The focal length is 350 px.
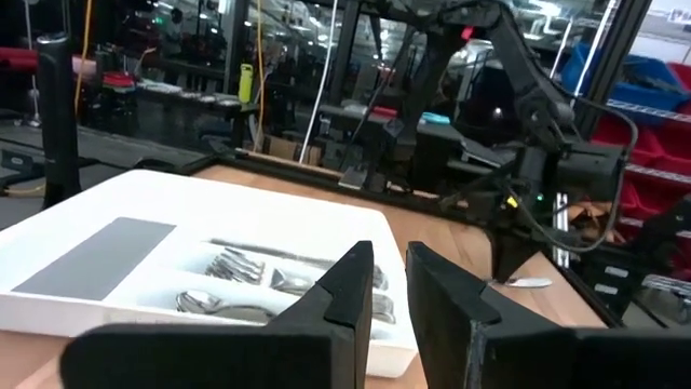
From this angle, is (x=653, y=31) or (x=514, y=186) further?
(x=653, y=31)

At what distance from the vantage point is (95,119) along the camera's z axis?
3.251m

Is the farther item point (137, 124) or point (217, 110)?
point (137, 124)

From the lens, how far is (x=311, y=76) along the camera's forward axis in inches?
129.01

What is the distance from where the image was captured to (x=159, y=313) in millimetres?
265

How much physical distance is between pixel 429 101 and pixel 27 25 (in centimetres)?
367.3

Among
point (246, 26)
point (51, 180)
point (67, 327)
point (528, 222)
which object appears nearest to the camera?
point (67, 327)

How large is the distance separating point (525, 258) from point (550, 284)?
0.268 ft

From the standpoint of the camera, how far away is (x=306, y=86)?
3296 millimetres

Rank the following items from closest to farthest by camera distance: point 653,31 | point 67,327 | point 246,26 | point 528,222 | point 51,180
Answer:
point 67,327 → point 528,222 → point 51,180 → point 653,31 → point 246,26

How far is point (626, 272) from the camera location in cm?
73.1

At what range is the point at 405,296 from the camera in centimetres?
37.3

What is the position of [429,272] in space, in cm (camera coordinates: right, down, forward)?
(1.9, 1.7, 8.2)

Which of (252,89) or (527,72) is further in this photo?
(252,89)

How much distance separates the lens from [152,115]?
321.6cm

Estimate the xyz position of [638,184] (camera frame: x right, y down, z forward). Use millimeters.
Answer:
(2046, -102, 2439)

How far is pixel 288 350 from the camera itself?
35mm

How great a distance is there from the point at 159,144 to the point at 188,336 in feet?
12.292

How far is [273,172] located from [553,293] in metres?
0.602

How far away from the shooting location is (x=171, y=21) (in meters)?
3.181

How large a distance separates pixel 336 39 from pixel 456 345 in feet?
4.122

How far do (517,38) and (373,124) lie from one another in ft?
1.734

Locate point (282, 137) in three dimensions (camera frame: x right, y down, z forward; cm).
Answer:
(-64.5, -59.3, 340.6)
